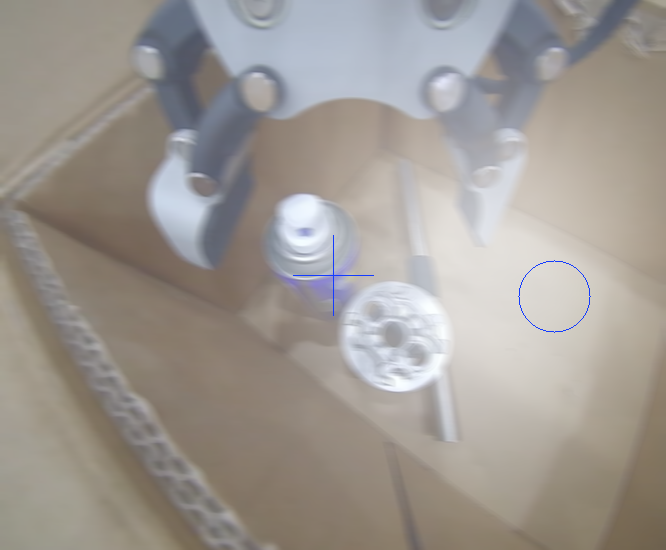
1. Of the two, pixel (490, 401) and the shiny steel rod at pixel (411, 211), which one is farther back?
shiny steel rod at pixel (411, 211)
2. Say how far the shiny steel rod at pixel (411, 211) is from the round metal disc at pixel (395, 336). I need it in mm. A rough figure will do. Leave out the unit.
123
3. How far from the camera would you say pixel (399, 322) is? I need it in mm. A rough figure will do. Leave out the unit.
148
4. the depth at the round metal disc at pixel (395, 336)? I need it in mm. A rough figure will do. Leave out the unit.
151
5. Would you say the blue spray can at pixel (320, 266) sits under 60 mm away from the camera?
no
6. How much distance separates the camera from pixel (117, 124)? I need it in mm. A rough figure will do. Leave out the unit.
87
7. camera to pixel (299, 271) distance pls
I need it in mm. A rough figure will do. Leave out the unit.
118
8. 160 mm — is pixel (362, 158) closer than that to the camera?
no
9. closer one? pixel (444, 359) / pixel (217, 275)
pixel (444, 359)
